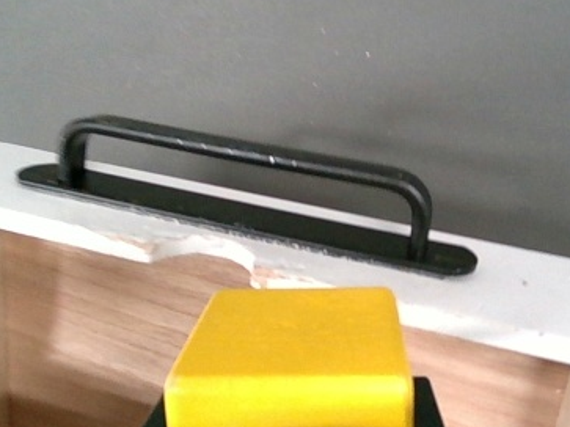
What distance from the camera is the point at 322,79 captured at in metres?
0.38

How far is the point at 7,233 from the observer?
0.33m

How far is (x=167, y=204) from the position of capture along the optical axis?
0.26m

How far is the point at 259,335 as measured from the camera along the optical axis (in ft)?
0.47

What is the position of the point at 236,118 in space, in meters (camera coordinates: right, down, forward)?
(-0.031, -0.062, 0.400)

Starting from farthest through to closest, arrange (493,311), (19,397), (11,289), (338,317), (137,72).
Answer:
(137,72), (19,397), (11,289), (493,311), (338,317)

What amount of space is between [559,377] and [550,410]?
18 mm

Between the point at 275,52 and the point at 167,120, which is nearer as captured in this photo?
the point at 275,52

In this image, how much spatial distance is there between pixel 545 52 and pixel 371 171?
171 millimetres

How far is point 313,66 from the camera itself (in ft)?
1.23

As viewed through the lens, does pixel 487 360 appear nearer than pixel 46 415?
Yes

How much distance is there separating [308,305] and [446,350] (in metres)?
0.15

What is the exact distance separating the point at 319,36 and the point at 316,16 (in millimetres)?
12

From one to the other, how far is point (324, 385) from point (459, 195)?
0.901 ft

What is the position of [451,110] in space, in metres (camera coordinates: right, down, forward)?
(0.100, -0.062, 0.358)

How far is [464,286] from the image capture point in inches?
8.70

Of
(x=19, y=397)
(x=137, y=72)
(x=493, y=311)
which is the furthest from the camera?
(x=137, y=72)

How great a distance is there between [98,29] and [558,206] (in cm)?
31.7

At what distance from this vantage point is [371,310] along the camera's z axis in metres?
0.15

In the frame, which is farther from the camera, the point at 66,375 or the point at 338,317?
the point at 66,375

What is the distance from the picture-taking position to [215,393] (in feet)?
0.40

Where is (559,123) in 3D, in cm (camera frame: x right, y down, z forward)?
(16.0, -5.3, 34.2)

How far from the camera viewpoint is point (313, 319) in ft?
0.49
